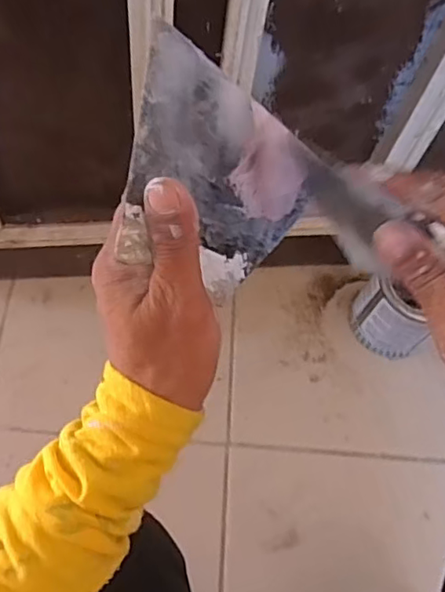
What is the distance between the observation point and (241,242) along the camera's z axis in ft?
1.055

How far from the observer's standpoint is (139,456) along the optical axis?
0.938 ft

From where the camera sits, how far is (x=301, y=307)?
84.0 cm

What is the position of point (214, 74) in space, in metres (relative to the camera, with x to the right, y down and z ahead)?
(-0.004, -0.104, 0.276)

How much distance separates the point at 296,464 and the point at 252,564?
12.8 cm

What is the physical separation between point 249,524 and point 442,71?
0.534 meters

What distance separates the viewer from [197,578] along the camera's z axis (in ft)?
2.240

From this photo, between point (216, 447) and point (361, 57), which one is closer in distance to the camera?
point (361, 57)

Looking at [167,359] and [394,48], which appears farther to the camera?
[394,48]

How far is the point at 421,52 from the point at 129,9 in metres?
0.270

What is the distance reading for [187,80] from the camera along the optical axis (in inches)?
10.54

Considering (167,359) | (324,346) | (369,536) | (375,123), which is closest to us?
(167,359)

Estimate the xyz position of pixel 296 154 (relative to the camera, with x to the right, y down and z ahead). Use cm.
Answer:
(4.0, -7.7, 32.2)

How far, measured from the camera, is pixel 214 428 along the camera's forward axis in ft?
2.487

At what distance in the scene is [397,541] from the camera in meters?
0.731

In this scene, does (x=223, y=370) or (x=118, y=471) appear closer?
(x=118, y=471)

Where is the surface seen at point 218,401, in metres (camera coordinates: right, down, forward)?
(-0.005, 0.137, 0.771)

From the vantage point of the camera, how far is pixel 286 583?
694 millimetres

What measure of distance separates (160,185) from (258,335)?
1.884ft

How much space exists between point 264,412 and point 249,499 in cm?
10.8

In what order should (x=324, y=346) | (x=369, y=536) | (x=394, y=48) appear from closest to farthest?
(x=394, y=48) → (x=369, y=536) → (x=324, y=346)

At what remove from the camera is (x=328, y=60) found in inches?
20.99

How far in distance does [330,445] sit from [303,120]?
40.5 cm
